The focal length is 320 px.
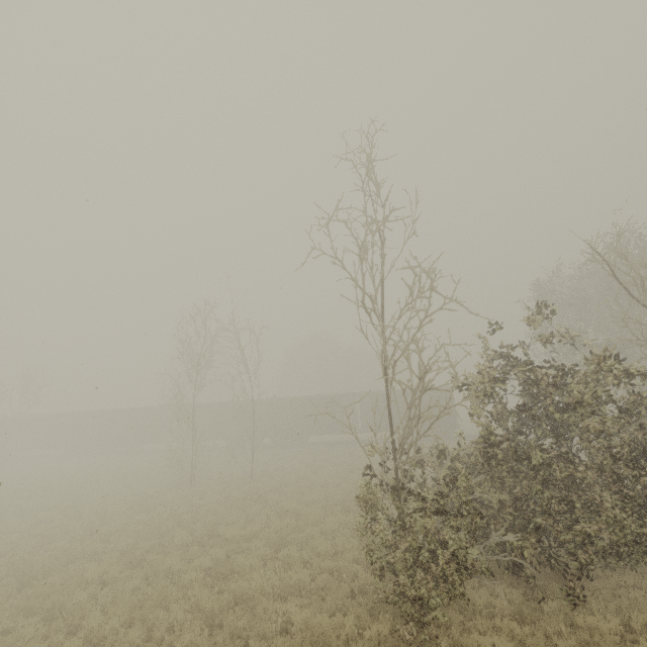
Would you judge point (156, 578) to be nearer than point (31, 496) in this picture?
Yes

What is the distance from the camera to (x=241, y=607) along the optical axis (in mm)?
8312

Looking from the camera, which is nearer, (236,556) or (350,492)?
(236,556)

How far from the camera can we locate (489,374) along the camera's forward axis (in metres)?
8.05

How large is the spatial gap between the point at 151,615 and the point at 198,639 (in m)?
2.32

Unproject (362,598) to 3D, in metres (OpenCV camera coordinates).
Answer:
(0.99, 6.99, 8.20)

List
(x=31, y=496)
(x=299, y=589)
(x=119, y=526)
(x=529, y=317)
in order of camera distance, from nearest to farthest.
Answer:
(x=529, y=317), (x=299, y=589), (x=119, y=526), (x=31, y=496)

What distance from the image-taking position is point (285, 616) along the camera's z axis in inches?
305

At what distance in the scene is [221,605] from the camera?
802 cm

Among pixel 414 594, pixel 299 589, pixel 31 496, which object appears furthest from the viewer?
pixel 31 496

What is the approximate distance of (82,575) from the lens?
1016 cm

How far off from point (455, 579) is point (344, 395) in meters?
25.8

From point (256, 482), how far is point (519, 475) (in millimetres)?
15584

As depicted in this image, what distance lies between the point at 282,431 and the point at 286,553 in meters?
22.0

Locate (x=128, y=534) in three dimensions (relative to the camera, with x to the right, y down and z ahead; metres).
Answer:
(-7.75, 8.39, 12.88)

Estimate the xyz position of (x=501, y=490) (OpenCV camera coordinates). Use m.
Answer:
(5.01, 4.70, 9.08)

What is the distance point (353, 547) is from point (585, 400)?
348 inches

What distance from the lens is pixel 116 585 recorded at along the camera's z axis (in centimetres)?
948

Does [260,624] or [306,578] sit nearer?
[260,624]

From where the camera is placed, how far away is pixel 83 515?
15.9 metres
